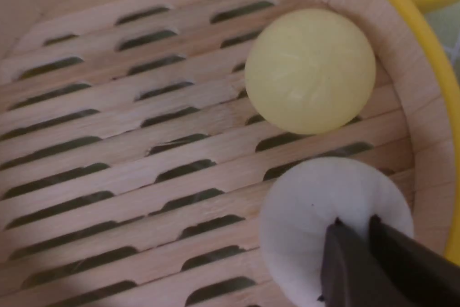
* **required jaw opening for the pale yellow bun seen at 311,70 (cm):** 5.5
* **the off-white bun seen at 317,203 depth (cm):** 11.8
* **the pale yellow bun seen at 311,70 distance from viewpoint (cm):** 16.7
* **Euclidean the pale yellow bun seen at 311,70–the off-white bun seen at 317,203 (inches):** 2.7
